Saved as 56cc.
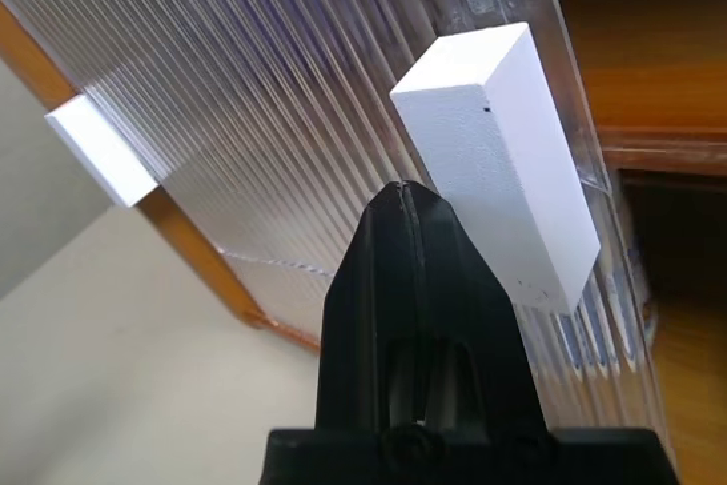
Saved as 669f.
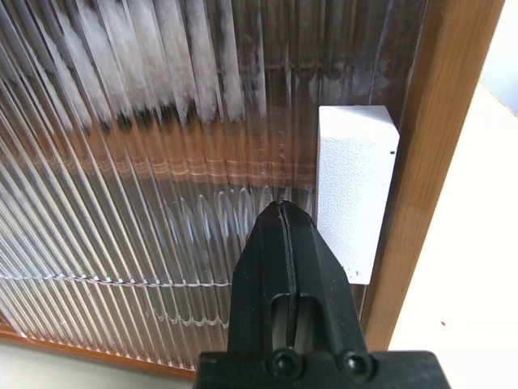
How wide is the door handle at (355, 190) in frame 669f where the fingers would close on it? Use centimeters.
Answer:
1.9
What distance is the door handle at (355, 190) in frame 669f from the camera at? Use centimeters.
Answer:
8.4
